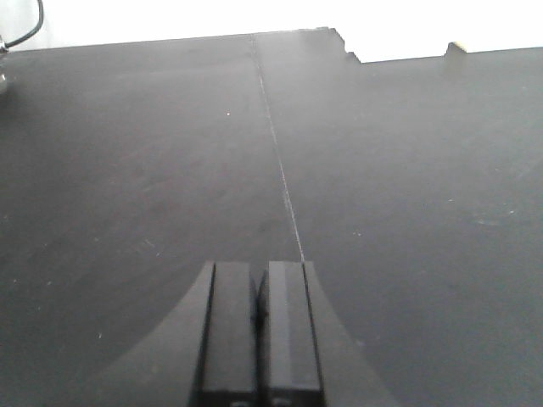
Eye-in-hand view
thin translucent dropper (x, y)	Thin translucent dropper not visible
